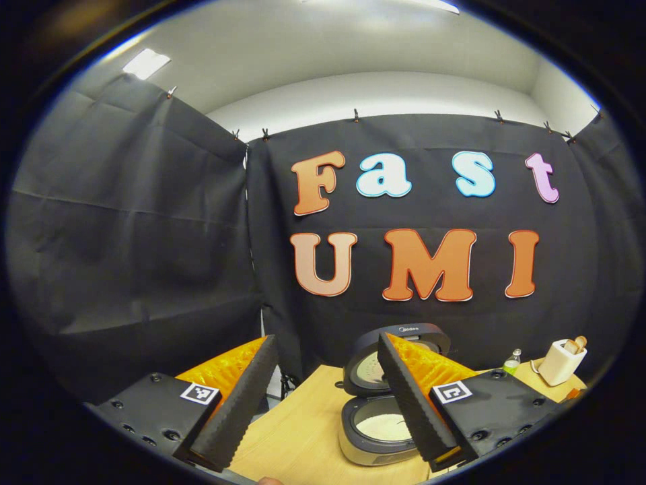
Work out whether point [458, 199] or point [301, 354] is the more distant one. point [301, 354]
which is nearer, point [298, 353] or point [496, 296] point [496, 296]
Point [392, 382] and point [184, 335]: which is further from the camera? point [184, 335]
